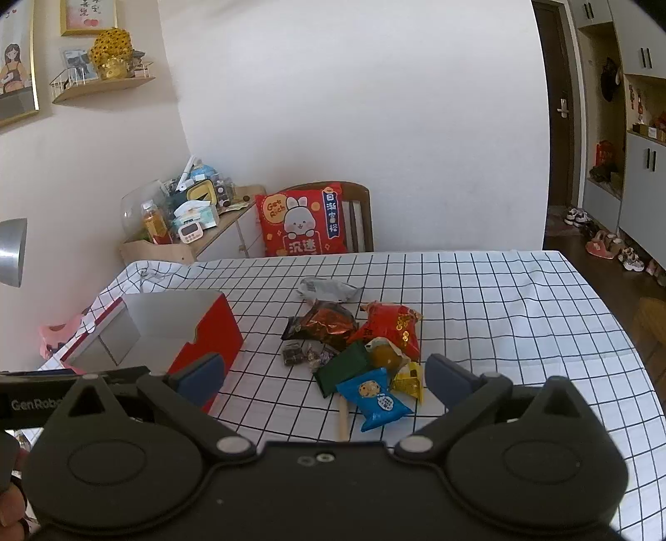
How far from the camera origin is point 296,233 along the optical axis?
1.25 meters

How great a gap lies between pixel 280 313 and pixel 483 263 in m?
0.44

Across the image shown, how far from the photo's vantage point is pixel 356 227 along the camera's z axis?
1303mm

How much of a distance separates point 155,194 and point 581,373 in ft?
4.16

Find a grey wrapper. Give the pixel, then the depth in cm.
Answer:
(329,288), 59.0 cm

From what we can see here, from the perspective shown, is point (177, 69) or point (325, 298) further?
point (177, 69)

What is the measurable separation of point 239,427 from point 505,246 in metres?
1.35

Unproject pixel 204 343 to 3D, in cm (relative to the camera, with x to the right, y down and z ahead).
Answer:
(-18.1, 8.9, 42.8)

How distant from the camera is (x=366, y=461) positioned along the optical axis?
53 millimetres

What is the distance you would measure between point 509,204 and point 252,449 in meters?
1.43

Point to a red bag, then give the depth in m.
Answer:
[393,329], 0.432 m

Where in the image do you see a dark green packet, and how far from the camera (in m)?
(346,368), 0.414 m

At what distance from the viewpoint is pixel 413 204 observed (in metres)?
1.27

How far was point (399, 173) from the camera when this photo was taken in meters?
1.21

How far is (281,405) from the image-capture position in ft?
1.34

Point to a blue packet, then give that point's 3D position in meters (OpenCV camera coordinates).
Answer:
[377,400], at (0.061, 0.142, 0.356)

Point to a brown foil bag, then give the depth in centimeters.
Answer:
(331, 323), 45.8 centimeters

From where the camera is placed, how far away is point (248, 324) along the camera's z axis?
0.59 m

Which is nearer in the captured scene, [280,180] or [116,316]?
[116,316]

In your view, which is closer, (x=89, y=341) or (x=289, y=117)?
(x=89, y=341)

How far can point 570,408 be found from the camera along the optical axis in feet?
0.20

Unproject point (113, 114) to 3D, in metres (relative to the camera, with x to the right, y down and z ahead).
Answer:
(-0.810, -0.645, 0.835)
